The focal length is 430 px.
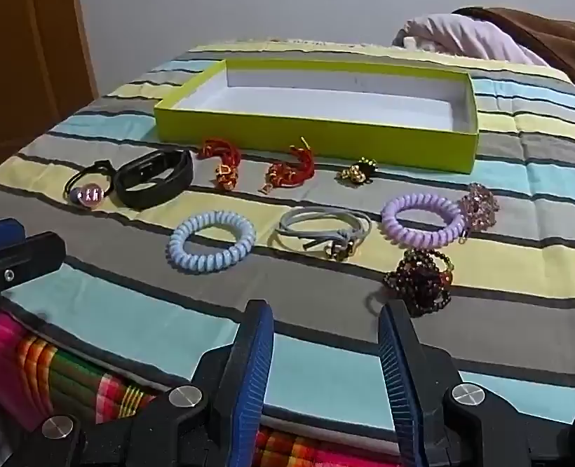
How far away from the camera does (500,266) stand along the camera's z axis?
0.748ft

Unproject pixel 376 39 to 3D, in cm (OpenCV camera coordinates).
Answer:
(32.0, -71.2, 145.4)

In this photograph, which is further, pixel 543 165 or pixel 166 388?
pixel 543 165

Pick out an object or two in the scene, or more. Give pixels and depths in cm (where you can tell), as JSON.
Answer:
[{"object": "black band", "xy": [154, 179]}, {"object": "empty lime-green box", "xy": [312, 135], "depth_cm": 33.0}, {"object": "blue coil tie", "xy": [212, 242]}, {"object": "purple coil tie", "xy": [422, 219]}, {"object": "pink charm", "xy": [92, 194], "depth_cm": 30.7}, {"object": "grey tie", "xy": [326, 230]}]

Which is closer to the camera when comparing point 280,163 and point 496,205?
point 496,205

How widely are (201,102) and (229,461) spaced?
42.0 centimetres

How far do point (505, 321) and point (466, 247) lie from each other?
60 millimetres

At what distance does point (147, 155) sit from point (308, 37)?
4.184 feet

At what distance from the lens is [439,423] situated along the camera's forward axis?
0.239ft

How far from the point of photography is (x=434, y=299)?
0.678 ft

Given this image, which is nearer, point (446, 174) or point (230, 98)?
point (446, 174)

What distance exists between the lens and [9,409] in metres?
0.22

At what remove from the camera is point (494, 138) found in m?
0.35

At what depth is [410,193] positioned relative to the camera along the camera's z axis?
29.2 centimetres

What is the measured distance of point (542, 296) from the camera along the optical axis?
205 millimetres

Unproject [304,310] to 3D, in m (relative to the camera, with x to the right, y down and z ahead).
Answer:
(0.008, 0.039, 0.216)

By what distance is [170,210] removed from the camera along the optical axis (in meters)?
0.30

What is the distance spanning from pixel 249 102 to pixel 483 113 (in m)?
0.24
